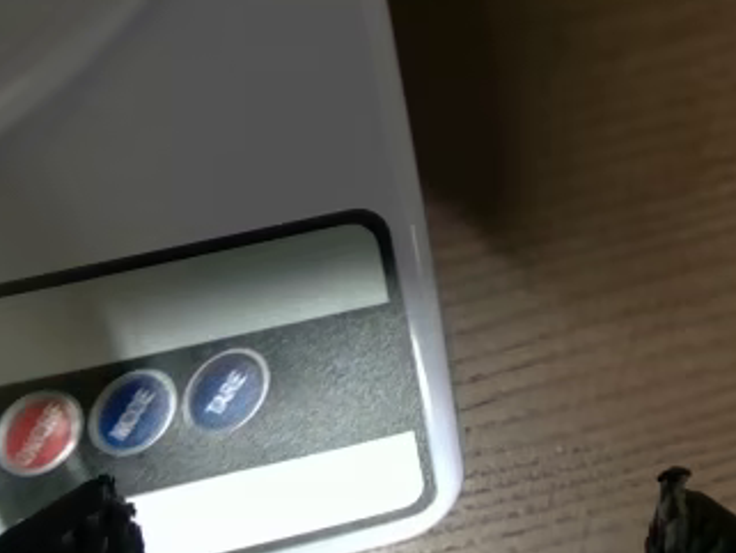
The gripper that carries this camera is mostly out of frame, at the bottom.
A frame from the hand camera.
Q: In the robot's wrist image, does the tool tip move up or down to aim at the scale at (49,267)?
A: up
Q: Teleop check — nudging the hand 4 cm forward, would it still be short of the blue MODE button at (225,393)? Return a boolean.
A: False
Q: Compared with the jaws, is the scale at (49,267) on the left or the right?
A: left
